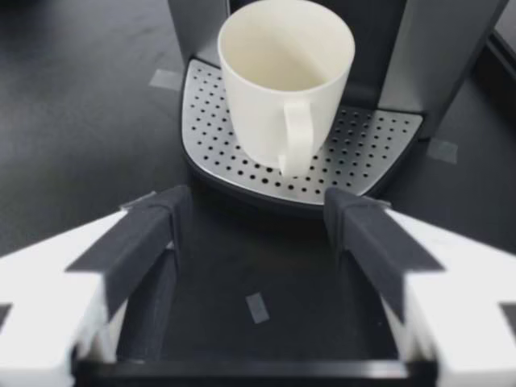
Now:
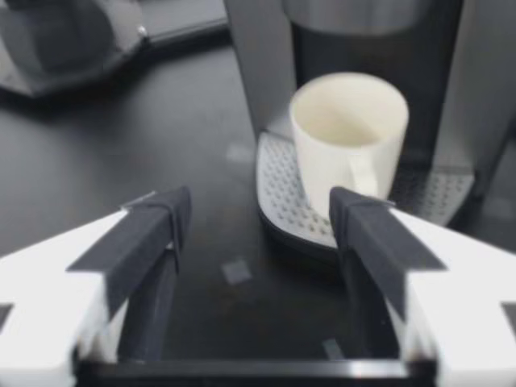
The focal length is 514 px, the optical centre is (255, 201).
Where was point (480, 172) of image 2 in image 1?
[428, 112]
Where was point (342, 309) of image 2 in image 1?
[272, 262]
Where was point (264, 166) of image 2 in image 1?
[190, 98]
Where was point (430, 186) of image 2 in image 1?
[374, 128]
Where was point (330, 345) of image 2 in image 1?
[255, 301]
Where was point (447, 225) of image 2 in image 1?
[388, 173]
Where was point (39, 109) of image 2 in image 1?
out of view
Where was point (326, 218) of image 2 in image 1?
[256, 160]
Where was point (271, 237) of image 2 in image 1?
[195, 178]
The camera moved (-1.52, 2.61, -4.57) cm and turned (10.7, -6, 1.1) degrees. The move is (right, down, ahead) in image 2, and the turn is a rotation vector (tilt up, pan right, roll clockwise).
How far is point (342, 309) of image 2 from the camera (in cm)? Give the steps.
Match in image 1: (272, 262)
Lens distortion: small
Without the rotation = (272, 262) rotated by (-10.7, 6, -1.1) degrees = (330, 363)
Disparity in y = 363 - 309 = 54 px
Pixels from centre = 363 - 201 = 162 px
Depth = (focal length * move down - pixels from centre * move ahead) / disparity = (514 * 2.61 - 162 * (-4.57)) / 54 = (1341.54 - (-740.34)) / 54 = 2081.88 / 54 = 38.6 cm
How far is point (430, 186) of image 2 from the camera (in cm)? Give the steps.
Match in image 1: (374, 128)
Lens distortion: small
Without the rotation = (374, 128) rotated by (-10.7, 6, -1.1) degrees = (430, 221)
Disparity in y = 221 - 186 = 35 px
Pixels from centre = 221 - 201 = 20 px
Depth = (focal length * move down - pixels from centre * move ahead) / disparity = (514 * 2.61 - 20 * (-4.57)) / 35 = (1341.54 - (-91.4)) / 35 = 1432.94 / 35 = 40.9 cm
